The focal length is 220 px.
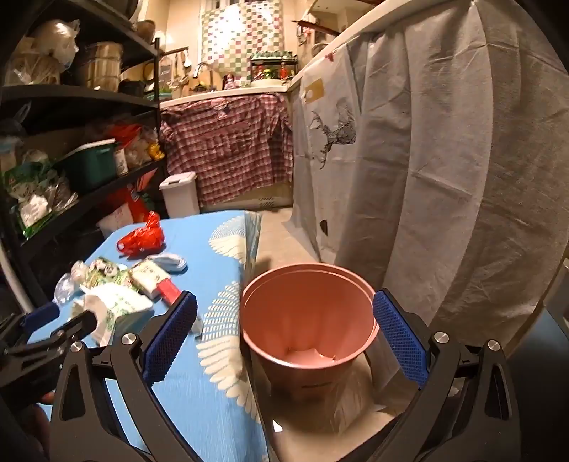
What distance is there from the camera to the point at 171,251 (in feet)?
1.534

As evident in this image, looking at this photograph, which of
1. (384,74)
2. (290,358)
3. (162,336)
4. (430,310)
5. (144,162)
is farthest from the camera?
(144,162)

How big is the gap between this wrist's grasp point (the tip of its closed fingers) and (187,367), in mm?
197

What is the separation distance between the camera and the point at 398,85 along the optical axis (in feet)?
0.926

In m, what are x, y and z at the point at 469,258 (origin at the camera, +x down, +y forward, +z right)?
(0.029, 0.185, 0.216)

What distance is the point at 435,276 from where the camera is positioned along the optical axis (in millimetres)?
261

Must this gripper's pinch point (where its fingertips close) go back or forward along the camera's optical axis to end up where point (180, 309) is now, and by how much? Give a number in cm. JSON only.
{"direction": "back", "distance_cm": 3.9}

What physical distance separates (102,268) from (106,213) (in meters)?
0.565

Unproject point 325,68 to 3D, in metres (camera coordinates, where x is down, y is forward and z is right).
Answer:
(-0.442, 0.454, 0.111)

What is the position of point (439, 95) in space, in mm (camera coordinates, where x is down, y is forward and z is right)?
(-193, 201, 217)

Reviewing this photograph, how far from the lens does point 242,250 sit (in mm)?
472

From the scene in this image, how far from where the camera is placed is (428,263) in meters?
0.283

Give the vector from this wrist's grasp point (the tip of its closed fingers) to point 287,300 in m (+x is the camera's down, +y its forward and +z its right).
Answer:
(0.113, 0.347, 0.005)

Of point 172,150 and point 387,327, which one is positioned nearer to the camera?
point 387,327

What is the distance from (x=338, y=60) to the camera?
404 millimetres

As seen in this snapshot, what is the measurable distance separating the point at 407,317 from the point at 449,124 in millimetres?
276

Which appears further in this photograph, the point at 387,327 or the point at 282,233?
the point at 282,233

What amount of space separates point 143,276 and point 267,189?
118.7 cm

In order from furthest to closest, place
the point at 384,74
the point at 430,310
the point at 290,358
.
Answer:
the point at 290,358 → the point at 384,74 → the point at 430,310

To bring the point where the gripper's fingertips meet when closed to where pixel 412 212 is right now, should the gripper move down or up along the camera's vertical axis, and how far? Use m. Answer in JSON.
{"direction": "up", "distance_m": 0.072}

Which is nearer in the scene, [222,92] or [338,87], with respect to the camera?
[338,87]

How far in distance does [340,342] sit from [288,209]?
1.115 m

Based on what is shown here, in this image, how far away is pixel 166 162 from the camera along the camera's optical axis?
3.893 ft

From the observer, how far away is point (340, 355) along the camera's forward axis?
46.9cm

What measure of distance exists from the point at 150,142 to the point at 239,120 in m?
0.578

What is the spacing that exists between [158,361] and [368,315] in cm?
37.5

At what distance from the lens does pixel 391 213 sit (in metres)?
0.382
